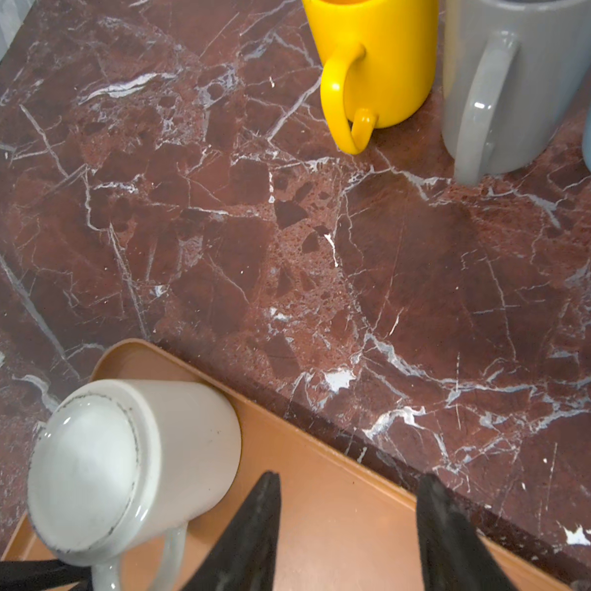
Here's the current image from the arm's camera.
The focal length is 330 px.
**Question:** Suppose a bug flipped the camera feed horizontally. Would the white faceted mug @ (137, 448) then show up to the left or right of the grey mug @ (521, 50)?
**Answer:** right

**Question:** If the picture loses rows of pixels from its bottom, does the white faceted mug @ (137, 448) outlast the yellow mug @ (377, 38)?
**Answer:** no

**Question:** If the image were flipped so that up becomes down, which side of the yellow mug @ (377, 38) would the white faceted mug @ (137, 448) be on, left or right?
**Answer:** left

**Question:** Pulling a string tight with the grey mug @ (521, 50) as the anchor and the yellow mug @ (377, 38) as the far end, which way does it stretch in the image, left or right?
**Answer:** left

